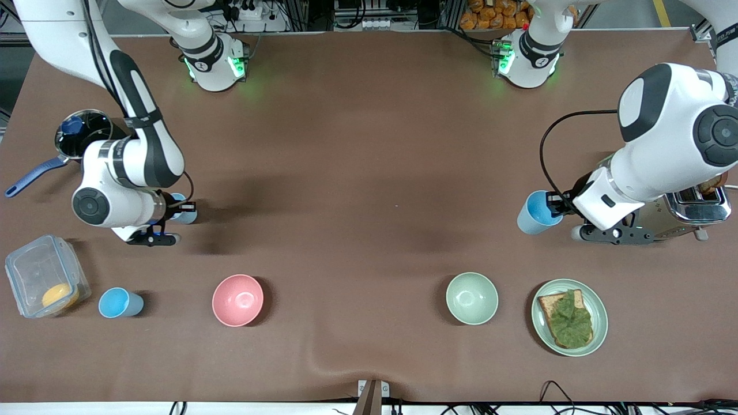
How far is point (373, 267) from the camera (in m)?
1.062
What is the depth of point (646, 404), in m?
0.937
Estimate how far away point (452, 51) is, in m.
1.308
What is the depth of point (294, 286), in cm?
105.2
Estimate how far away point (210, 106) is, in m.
1.255
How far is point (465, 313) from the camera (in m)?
1.003
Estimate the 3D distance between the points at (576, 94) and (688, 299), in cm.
68.3
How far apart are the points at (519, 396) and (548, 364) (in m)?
0.110
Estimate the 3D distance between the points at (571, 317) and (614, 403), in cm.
22.6
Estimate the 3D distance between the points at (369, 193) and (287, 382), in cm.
55.6
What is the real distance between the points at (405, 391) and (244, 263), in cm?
55.2
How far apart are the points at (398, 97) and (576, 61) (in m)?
0.627
